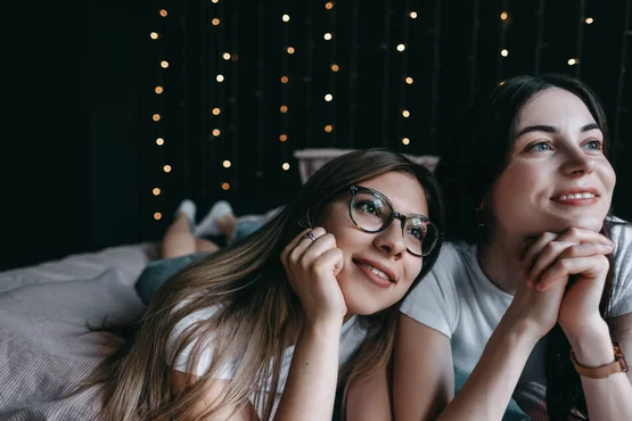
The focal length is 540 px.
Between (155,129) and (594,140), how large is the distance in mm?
2982

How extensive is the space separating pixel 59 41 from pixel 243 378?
3.20 metres

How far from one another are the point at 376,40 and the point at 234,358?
2.25 metres

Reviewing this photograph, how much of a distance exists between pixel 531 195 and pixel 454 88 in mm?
1803

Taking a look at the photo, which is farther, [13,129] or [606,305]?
[13,129]

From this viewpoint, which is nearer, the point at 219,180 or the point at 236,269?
the point at 236,269

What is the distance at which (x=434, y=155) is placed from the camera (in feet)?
9.35

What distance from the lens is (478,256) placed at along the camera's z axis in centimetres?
131

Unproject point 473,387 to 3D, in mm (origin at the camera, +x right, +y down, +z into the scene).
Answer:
(291, 328, 997)

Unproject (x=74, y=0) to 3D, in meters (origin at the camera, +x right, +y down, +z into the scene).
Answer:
(-1.50, -1.30, 3.38)

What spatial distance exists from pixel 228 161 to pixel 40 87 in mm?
1388

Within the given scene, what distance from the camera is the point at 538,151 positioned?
1.10 meters

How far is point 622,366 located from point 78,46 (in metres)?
3.42

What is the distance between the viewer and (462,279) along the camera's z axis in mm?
1289

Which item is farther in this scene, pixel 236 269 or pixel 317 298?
pixel 236 269

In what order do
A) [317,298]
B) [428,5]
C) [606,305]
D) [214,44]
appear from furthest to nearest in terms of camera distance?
[214,44] > [428,5] > [606,305] > [317,298]

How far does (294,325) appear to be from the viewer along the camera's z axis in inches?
46.4

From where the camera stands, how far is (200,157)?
3.46m

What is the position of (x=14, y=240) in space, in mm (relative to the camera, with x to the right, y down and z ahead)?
(-2124, 212, 3845)

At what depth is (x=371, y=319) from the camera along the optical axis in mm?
1291

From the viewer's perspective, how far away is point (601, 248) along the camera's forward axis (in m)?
0.98

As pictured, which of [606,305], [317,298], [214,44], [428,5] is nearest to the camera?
[317,298]

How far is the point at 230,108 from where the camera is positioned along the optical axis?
3320 millimetres
